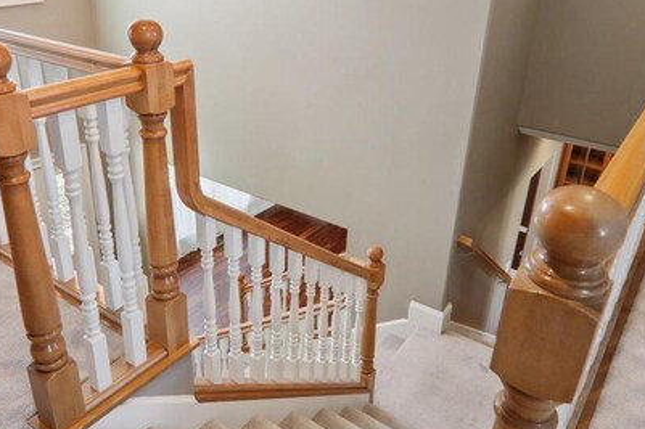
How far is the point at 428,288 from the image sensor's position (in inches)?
176

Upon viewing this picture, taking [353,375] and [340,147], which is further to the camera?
[340,147]

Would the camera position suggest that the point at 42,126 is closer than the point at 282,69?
Yes

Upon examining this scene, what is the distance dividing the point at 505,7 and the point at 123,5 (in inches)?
125

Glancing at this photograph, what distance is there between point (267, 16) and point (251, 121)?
86 cm

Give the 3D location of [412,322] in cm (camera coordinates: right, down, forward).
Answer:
(68, 82, 462)

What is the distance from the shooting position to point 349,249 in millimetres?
4691

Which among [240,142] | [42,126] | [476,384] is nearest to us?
[42,126]

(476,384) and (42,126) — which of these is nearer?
(42,126)

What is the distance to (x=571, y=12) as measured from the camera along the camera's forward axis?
4345mm

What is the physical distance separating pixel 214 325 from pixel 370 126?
8.26ft

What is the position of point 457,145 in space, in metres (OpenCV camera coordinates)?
(0.89, -0.46, 3.95)

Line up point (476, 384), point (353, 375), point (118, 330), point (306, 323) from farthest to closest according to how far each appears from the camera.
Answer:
point (476, 384) > point (353, 375) > point (306, 323) > point (118, 330)

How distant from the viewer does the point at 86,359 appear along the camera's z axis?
1783 millimetres

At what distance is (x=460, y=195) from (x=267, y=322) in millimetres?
1874

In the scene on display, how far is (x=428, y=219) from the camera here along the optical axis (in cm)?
424

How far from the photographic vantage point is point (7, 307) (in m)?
2.07

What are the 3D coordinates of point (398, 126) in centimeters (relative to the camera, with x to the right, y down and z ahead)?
(52, -61, 410)

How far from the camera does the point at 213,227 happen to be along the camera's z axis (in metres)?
1.84

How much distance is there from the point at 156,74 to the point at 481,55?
2.64 metres

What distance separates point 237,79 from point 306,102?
0.66 metres

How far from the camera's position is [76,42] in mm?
5150

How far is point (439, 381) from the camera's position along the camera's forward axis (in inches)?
158
